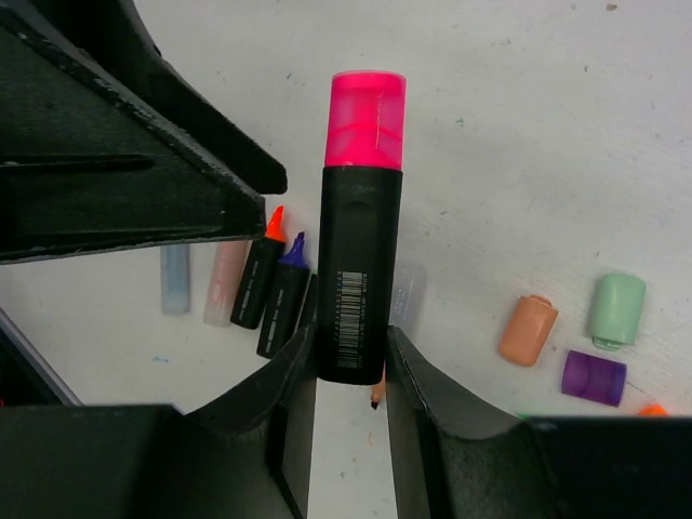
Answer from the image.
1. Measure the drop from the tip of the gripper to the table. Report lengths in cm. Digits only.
15.6
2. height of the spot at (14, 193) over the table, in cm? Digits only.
22.9
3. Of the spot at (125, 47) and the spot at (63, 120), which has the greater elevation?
spot at (63, 120)
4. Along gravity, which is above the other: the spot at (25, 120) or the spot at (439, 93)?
spot at (25, 120)
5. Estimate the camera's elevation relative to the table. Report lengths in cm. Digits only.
29.8
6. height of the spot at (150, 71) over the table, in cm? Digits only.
17.5
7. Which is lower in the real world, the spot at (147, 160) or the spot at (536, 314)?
spot at (536, 314)
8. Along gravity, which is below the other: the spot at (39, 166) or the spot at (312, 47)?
spot at (312, 47)
